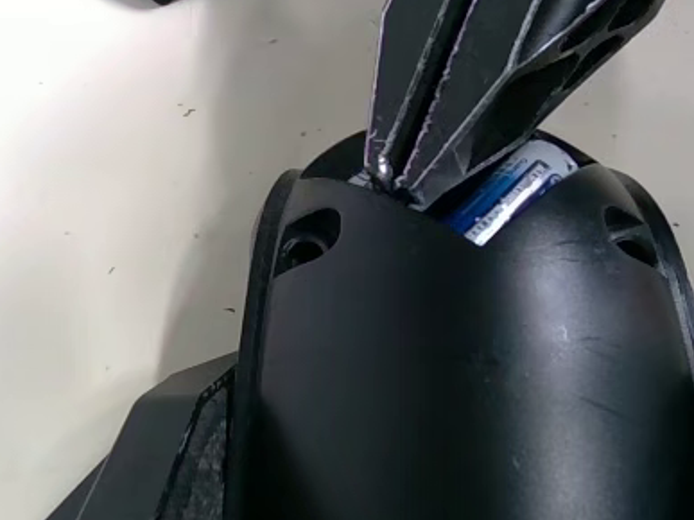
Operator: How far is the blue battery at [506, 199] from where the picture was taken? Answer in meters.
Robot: ~0.086 m
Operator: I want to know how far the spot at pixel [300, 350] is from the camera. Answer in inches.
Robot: ~3.2 in
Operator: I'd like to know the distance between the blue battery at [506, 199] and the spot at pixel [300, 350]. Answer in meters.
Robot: ~0.031 m
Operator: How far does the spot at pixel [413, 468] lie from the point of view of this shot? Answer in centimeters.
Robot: ~7.2 cm
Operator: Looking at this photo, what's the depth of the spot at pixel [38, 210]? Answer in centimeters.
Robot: ~12.2 cm
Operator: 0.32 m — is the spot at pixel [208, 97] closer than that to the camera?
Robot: Yep
